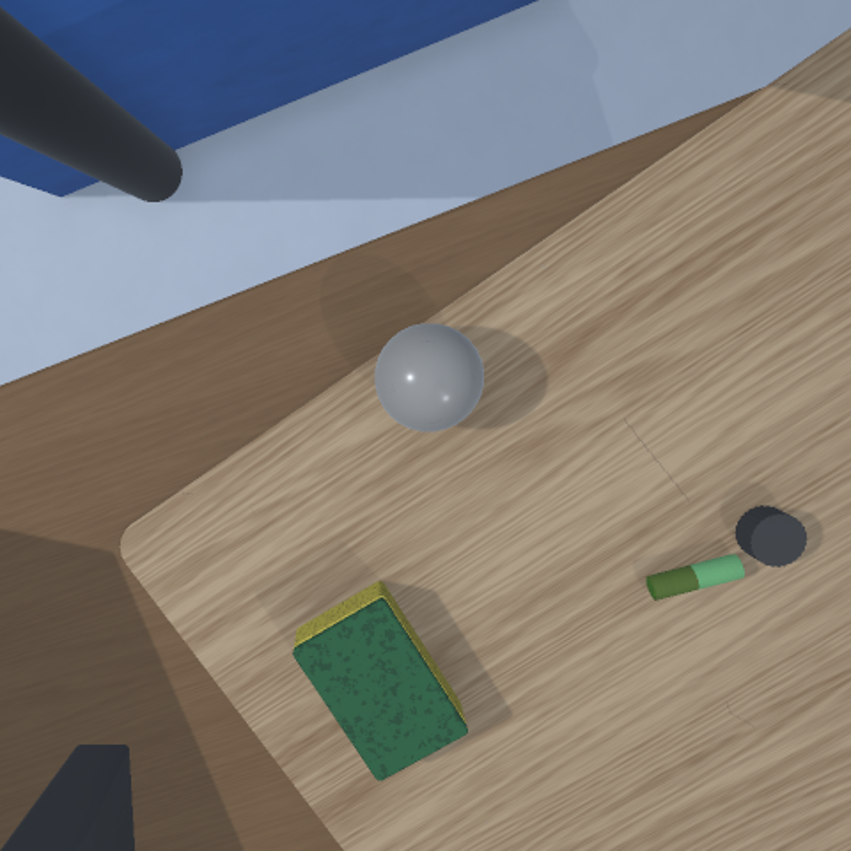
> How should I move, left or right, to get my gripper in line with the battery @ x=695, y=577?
right
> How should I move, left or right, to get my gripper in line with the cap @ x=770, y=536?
right
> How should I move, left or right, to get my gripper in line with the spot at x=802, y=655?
right
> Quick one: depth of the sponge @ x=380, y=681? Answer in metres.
roughly 0.427 meters
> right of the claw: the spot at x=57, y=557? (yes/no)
no
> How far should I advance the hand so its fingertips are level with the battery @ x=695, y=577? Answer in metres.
roughly 0.330 meters
